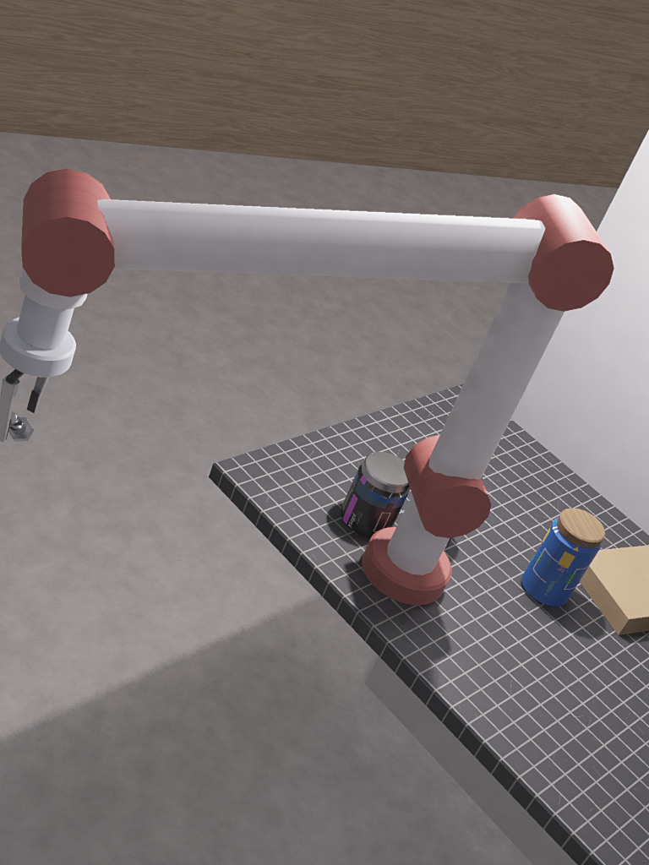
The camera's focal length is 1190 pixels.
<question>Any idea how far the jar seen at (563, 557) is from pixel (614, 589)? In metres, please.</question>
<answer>0.13 meters</answer>
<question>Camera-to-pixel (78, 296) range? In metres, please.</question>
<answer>1.21 meters</answer>
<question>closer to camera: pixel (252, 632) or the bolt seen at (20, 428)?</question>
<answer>the bolt seen at (20, 428)</answer>
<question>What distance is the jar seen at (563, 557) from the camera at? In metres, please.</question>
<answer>1.59 meters</answer>
